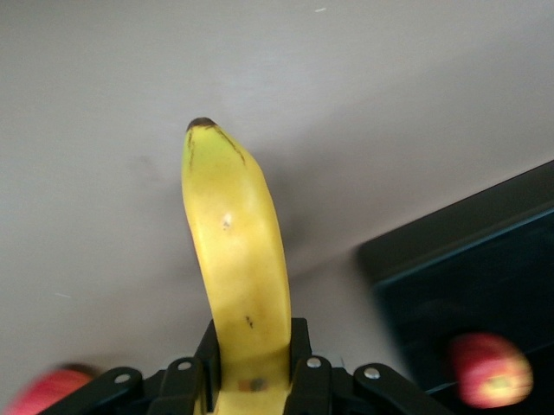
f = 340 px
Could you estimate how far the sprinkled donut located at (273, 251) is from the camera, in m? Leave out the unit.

Sprinkled donut not visible.

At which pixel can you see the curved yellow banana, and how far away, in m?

(243, 260), 0.125 meters

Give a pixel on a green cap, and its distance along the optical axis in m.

Not visible.

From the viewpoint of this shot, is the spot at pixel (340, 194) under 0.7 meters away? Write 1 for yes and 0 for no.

1

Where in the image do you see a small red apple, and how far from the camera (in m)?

(492, 382), 0.337 meters

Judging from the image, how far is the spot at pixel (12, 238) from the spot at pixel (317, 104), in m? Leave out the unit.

0.336

